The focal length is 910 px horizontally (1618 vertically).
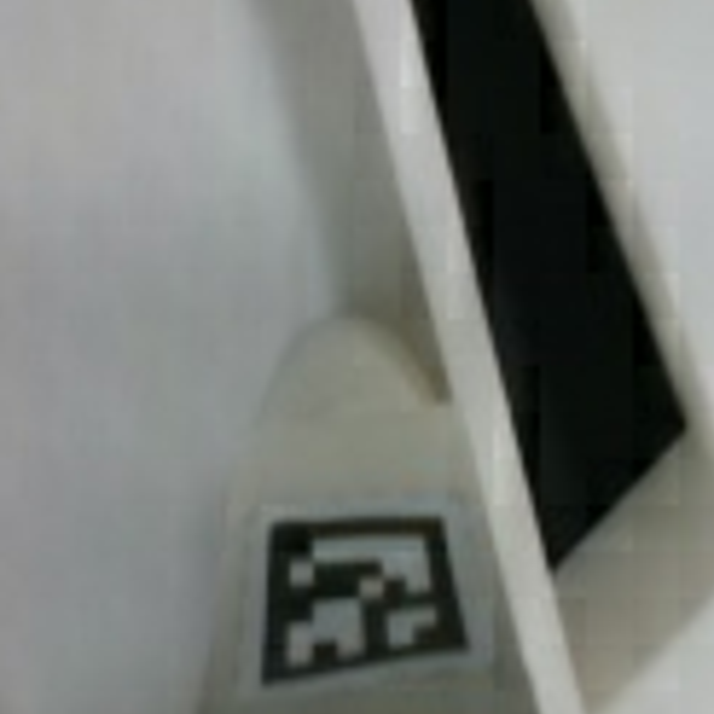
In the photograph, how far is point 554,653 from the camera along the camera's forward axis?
14.1 centimetres

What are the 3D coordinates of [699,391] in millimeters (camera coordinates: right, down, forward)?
(46, 3, 125)

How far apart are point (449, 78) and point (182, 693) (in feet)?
0.246

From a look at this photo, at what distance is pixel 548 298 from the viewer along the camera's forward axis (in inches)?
5.94

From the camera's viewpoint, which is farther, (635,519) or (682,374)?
(635,519)

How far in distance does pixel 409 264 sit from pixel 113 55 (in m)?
0.050

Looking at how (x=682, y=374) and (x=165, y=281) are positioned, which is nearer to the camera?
(x=682, y=374)

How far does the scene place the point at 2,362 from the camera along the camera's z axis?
0.492ft

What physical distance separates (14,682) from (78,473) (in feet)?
0.085

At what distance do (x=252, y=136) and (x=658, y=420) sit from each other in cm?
7.2

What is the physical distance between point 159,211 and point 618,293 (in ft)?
0.244

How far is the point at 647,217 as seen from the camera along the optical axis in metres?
0.121

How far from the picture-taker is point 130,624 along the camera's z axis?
0.157 meters

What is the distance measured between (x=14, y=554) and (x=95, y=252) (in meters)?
0.034

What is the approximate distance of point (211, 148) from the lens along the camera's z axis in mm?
145

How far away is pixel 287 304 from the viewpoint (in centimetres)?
14.9

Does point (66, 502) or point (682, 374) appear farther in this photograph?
point (66, 502)

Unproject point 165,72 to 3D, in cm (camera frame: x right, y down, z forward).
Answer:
(-3.0, -2.5, 14.3)

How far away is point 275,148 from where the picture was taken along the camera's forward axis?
145 mm

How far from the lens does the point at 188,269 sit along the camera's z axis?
0.148 meters

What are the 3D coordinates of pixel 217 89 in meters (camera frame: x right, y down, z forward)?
(-0.022, -0.023, 0.144)
